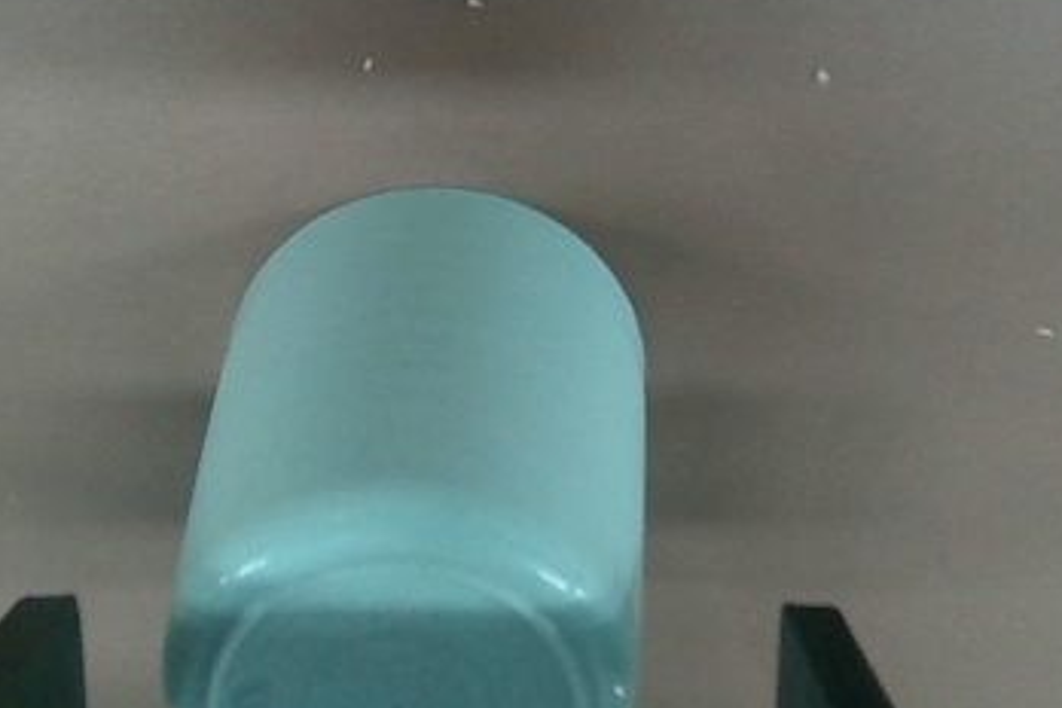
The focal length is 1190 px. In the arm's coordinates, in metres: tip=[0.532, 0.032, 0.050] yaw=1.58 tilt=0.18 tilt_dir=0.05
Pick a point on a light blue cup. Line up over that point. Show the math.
Light blue cup: at (407, 633)
Spot straight below the gripper: (442, 632)
Error right in the image ≈ -0.002 m
Error up in the image ≈ 0.021 m
Image right, in the arm's axes = (cos(yaw), sin(yaw)) = (cos(1.58), sin(1.58)) = (-0.009, 1.000)
Image up, in the arm's axes = (-sin(yaw), cos(yaw)) = (-1.000, -0.009)
Move = error right × image right + error up × image up = -0.002 × (-0.009, 1.000) + 0.021 × (-1.000, -0.009) = (-0.021, -0.002) m
Target = tip + move = (0.532, 0.032) + (-0.021, -0.002) = (0.511, 0.030) m
Length of the move = √((-0.021)² + (-0.002)²) = 0.021 m
Already lined up (within 0.02 m)? 0.021 ≥ 0.02, so no
